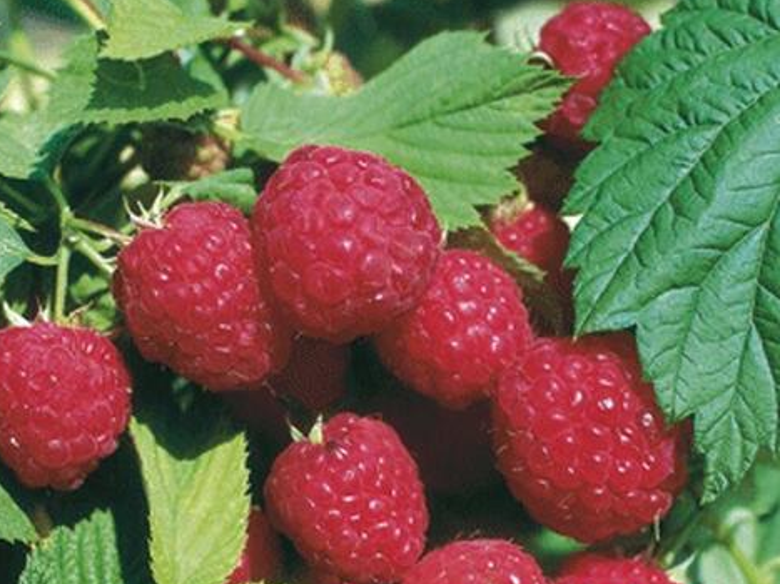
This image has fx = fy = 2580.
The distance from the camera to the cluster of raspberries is twenty-eight centimetres.
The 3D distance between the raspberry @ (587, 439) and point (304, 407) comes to three centimetres.
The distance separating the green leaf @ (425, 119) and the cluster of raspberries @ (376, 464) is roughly five centimetres.
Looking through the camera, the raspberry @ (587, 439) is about twenty-nine centimetres away.
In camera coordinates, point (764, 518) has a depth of thirty-five centimetres.
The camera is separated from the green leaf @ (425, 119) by thirty-one centimetres.
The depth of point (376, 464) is twenty-eight centimetres.
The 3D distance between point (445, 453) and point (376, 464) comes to two centimetres.
